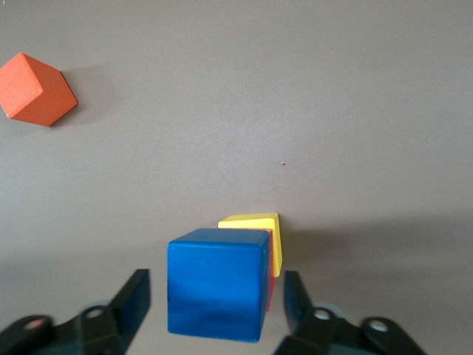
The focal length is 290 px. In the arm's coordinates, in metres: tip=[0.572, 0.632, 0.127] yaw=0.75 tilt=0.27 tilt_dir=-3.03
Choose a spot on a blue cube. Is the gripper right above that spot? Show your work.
Blue cube: at (216, 284)
Where the gripper would land: (219, 282)
Offset right in the picture ≈ 0.005 m
Offset up in the picture ≈ 0.007 m
Picture right, in the arm's axes = (cos(yaw), sin(yaw)) = (cos(0.75), sin(0.75)) = (0.732, 0.682)
Picture up, in the arm's axes = (-sin(yaw), cos(yaw)) = (-0.682, 0.732)
Move = offset right * picture right + offset up * picture up = 0.005 * (0.732, 0.682) + 0.007 * (-0.682, 0.732) = (-0.001, 0.009) m
Target = tip + move = (0.572, 0.632) + (-0.001, 0.009) = (0.571, 0.641) m
Distance to move = sqrt((-0.001)^2 + 0.009^2) = 0.009 m
Lined up (within 0.02 m)? 0.009 < 0.02, so yes
